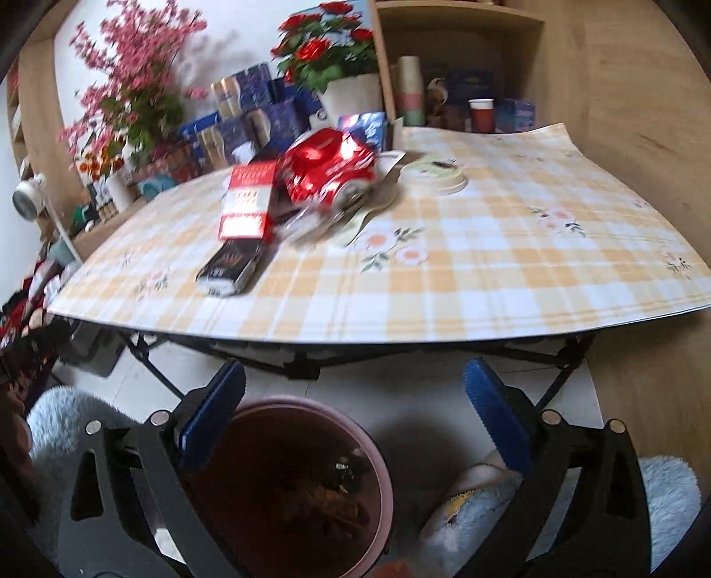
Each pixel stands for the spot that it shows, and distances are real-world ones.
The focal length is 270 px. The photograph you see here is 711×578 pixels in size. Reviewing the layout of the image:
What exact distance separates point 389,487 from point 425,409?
0.413m

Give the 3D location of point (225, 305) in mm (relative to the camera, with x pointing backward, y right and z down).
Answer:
(-211, -109, 17)

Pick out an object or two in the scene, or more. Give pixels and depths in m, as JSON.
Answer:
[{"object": "black packet", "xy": [233, 262], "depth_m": 0.227}, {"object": "round lid", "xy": [433, 175], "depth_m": 0.300}]

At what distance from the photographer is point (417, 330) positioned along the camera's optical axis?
0.534 ft

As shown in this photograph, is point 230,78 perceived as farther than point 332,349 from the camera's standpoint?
Yes

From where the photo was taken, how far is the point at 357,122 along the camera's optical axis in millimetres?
388

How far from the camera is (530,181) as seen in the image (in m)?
0.307

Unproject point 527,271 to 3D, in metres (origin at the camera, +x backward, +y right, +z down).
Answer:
(-0.182, 0.133, -0.010)

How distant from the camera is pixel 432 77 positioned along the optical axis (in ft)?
2.005

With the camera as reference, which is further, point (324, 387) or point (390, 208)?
point (324, 387)

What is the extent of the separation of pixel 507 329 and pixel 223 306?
0.702 ft

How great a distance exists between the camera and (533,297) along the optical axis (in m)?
0.163

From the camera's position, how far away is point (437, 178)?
29.4 cm

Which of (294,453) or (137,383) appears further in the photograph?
(137,383)

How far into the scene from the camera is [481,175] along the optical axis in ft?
1.084

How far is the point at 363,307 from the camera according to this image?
185 millimetres

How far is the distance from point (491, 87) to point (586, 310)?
879mm

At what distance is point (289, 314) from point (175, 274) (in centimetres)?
18.1
